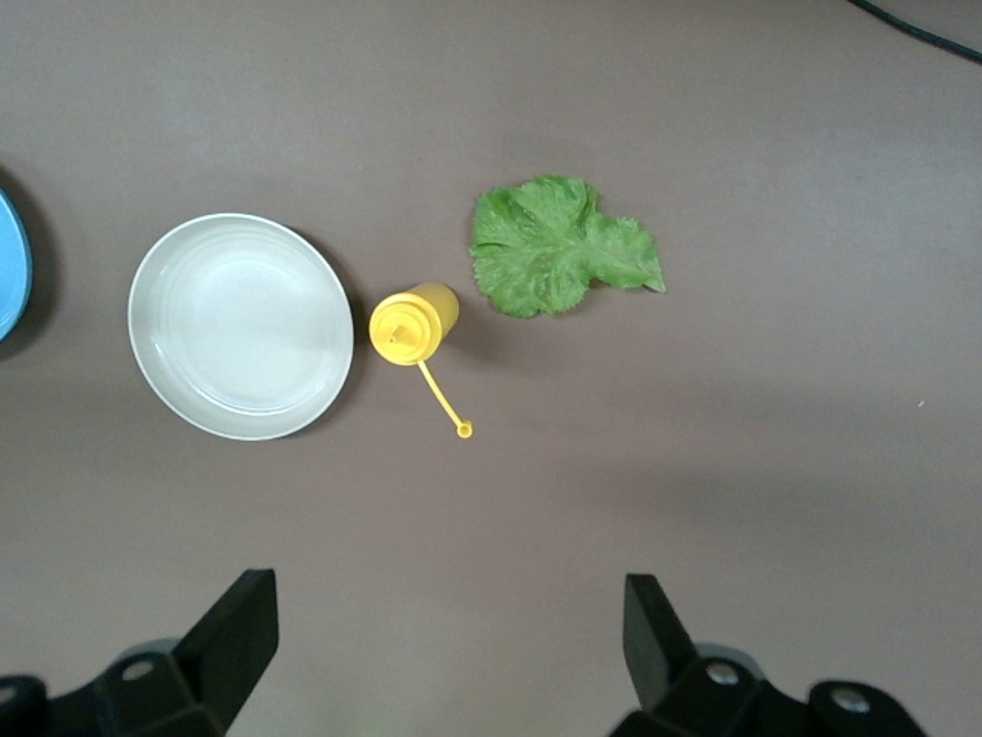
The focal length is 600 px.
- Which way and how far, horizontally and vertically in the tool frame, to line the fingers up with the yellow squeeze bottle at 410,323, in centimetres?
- You'd move 4.0 cm to the left and 6.5 cm up.
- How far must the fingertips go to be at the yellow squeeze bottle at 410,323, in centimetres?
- The gap is 23.4 cm.
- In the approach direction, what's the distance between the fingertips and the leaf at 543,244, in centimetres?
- Close to 34.9 cm.
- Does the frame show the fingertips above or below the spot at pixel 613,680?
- In the frame, the fingertips are above the spot at pixel 613,680.
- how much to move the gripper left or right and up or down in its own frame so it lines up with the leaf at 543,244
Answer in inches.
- To line the gripper up with the leaf at 543,244 in its own frame, it should move 2.2 in to the right and 4.9 in up.
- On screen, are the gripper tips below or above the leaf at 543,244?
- In the image, the gripper tips are below the leaf at 543,244.
